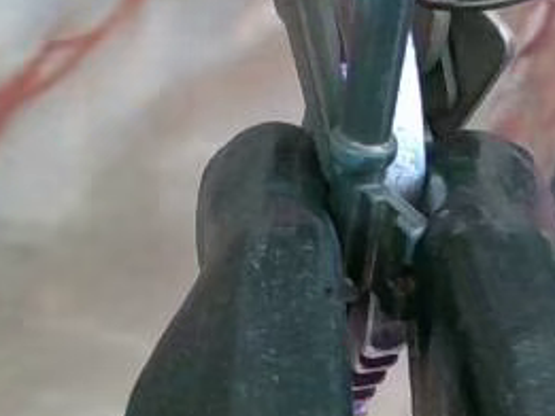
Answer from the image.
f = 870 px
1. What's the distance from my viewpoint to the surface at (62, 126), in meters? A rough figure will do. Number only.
0.18
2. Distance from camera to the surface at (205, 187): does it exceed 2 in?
Yes.
